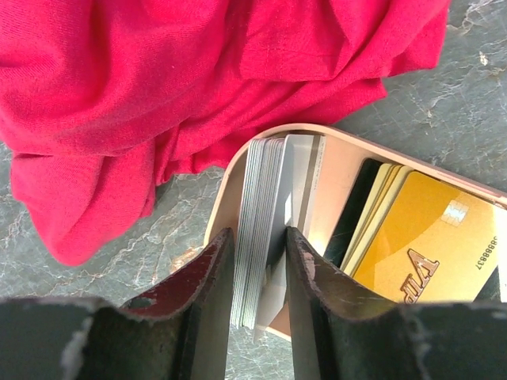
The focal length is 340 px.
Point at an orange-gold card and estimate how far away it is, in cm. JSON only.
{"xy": [446, 233], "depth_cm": 16.0}
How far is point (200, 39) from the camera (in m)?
0.131
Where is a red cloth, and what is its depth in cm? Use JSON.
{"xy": [131, 87], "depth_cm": 11.8}
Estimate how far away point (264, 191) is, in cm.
13.6
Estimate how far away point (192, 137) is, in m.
0.176
